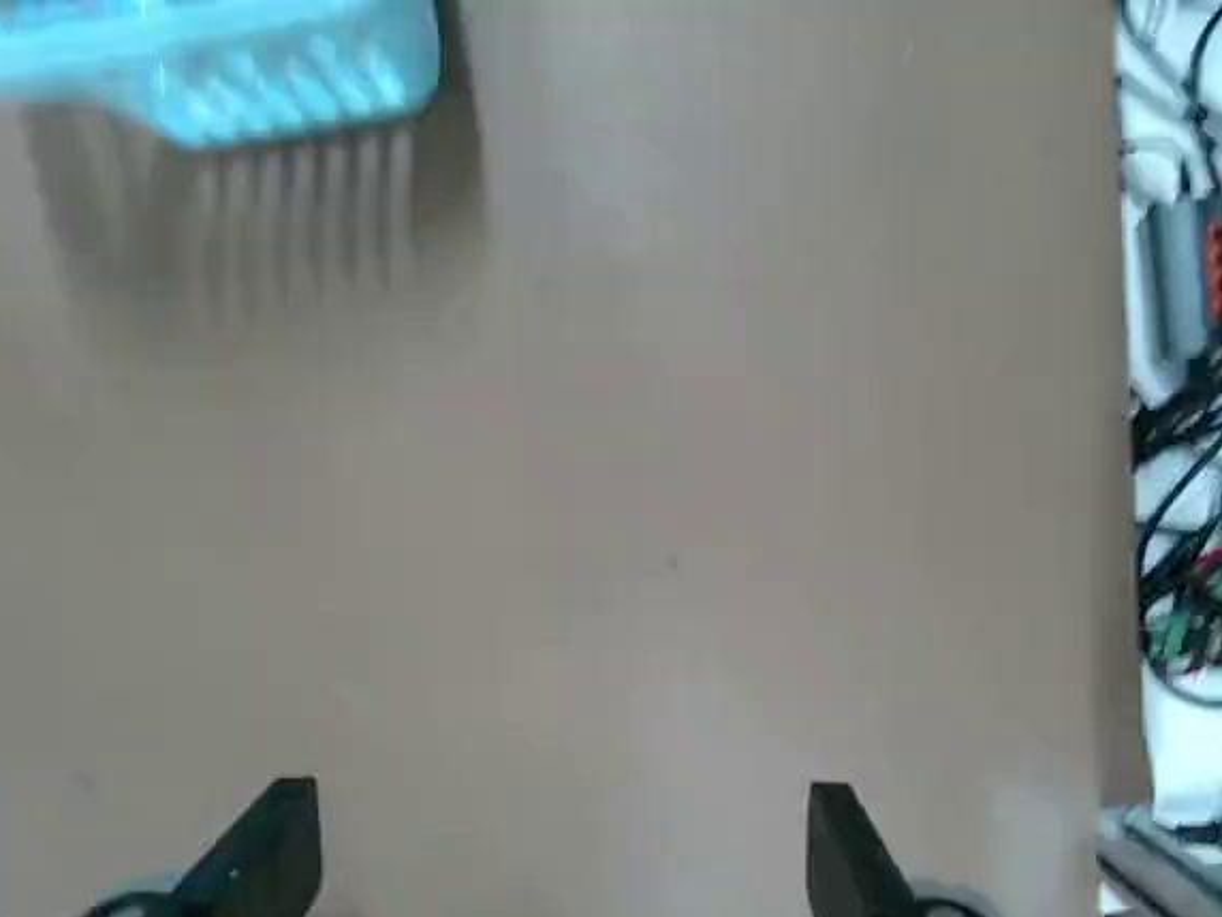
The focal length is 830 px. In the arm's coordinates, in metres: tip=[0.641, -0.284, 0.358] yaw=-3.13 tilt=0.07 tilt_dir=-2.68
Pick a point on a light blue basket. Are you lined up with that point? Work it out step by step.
Light blue basket: pixel (212, 73)
Going straight down, the gripper lands at: (571, 551)
Gap right in the image ≈ -0.150 m
Gap up in the image ≈ 0.223 m
Image right, in the arm's axes = (cos(yaw), sin(yaw)) = (cos(-3.13), sin(-3.13)) = (-1.000, -0.012)
Image up, in the arm's axes = (-sin(yaw), cos(yaw)) = (0.012, -1.000)
Move = gap right × image right + gap up × image up = -0.150 × (-1.000, -0.012) + 0.223 × (0.012, -1.000) = (0.153, -0.221) m
New position = tip + move = (0.641, -0.284) + (0.153, -0.221) = (0.794, -0.505) m
Distance to move = √(0.153² + (-0.221)²) = 0.269 m
Lined up (within 0.02 m)? 0.269 ≥ 0.02, so no
